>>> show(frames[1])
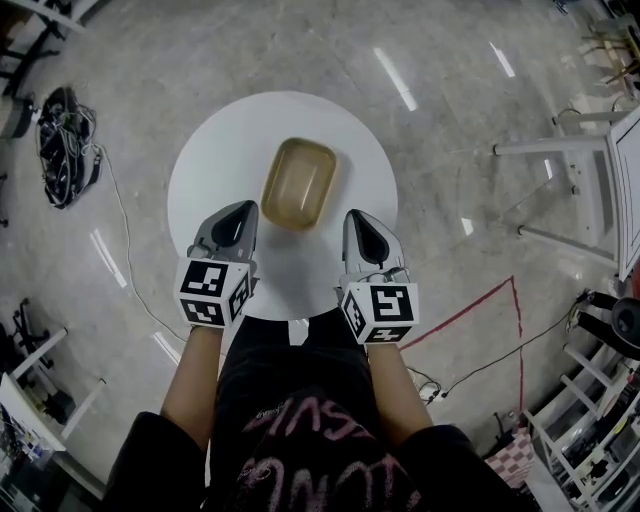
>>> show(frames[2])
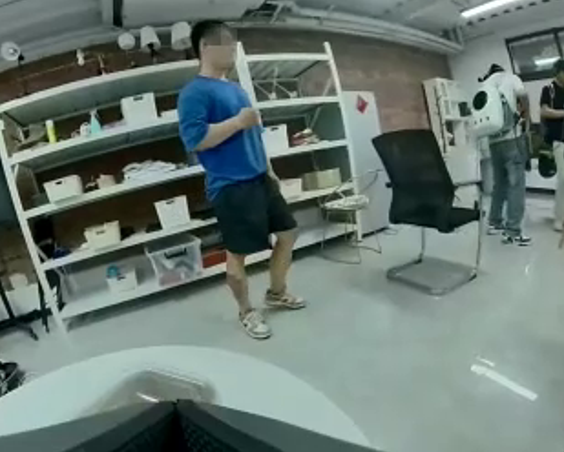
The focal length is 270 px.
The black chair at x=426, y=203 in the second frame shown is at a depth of 1.74 m.
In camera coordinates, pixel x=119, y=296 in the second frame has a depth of 1.73 m.
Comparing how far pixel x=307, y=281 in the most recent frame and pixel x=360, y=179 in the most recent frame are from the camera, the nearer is pixel x=307, y=281 in the most recent frame.
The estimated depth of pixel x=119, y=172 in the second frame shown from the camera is 2.12 m.
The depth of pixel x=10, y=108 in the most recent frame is 1.22 m.
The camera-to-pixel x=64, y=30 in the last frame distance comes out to 1.83 m.
